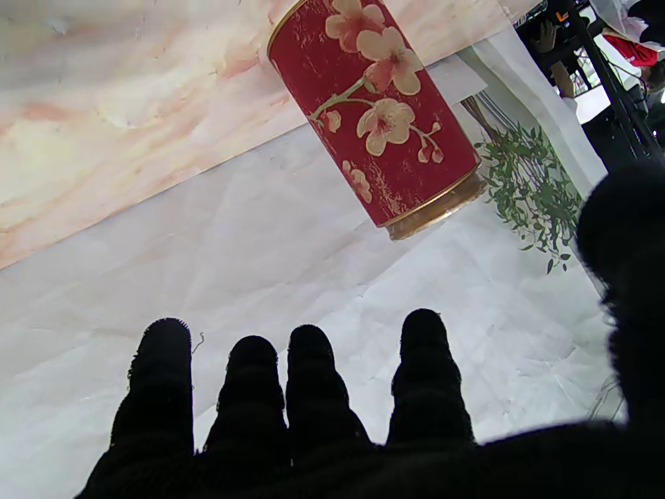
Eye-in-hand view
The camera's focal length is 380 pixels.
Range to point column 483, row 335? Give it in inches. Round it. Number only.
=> 25
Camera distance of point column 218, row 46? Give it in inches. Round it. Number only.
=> 9
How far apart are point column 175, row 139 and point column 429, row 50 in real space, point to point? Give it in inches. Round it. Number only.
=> 20
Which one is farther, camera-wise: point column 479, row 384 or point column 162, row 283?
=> point column 479, row 384
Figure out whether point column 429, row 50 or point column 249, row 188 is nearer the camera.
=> point column 249, row 188
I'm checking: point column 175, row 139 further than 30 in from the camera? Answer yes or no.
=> No
